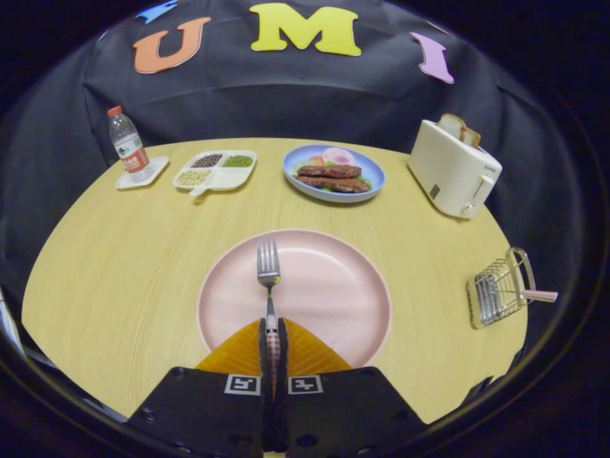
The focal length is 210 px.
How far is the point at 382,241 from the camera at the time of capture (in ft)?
0.979

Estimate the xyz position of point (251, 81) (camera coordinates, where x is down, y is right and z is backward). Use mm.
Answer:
(-536, -146, -461)

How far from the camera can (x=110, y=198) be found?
30.9 cm

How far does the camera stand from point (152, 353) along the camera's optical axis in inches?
5.33

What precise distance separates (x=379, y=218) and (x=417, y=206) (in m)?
0.116

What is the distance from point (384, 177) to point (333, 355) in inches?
14.84

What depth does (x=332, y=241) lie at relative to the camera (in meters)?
0.253

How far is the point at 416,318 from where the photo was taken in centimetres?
20.3

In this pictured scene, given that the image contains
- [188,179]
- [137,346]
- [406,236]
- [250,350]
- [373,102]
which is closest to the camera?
[250,350]

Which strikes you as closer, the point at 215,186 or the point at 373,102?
the point at 215,186

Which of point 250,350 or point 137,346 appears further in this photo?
point 137,346

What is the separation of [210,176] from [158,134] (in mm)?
513

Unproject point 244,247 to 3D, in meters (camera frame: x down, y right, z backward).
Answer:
(0.025, -0.071, -0.234)

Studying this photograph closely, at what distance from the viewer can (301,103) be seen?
53.7cm

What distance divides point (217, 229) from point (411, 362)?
0.333m

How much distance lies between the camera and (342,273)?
0.241 m

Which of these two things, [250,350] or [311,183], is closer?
[250,350]

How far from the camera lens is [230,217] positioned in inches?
11.96

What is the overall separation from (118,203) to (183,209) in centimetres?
19.2

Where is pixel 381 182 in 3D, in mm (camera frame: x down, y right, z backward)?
(-104, 152, -373)

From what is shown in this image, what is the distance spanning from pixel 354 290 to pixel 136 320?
0.275 meters

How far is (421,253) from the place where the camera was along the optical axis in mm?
286

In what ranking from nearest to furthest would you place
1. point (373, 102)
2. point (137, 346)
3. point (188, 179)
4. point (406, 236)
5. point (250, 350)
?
point (250, 350) < point (137, 346) < point (406, 236) < point (188, 179) < point (373, 102)
